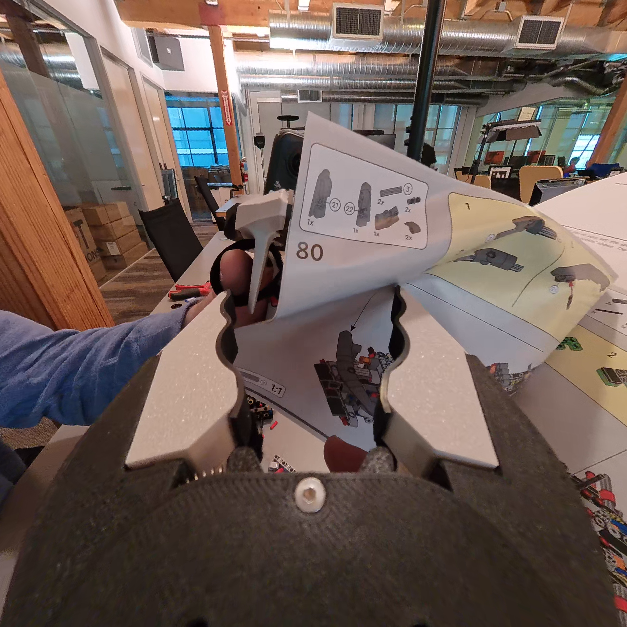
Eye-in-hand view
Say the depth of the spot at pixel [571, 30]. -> 152.0 inches
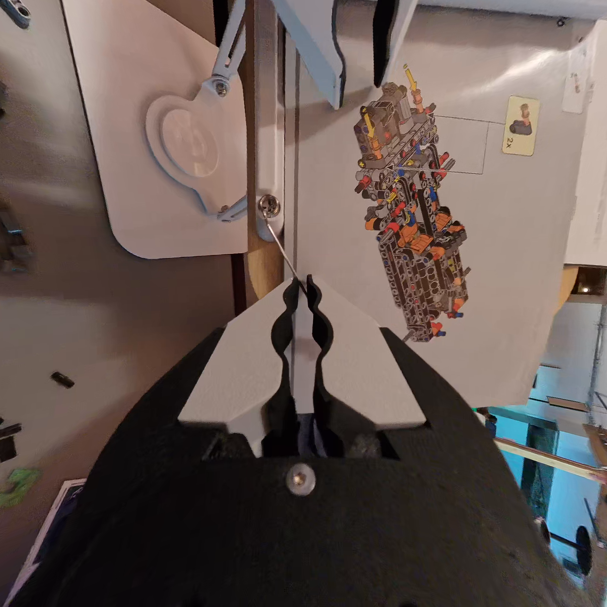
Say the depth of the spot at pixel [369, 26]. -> 5.4 inches
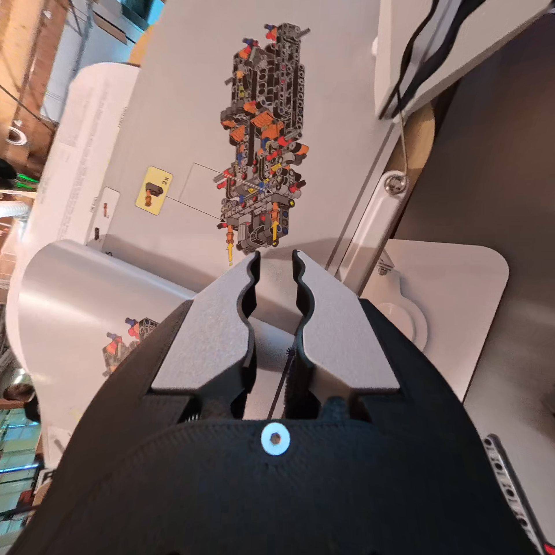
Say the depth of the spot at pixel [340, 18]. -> 5.9 inches
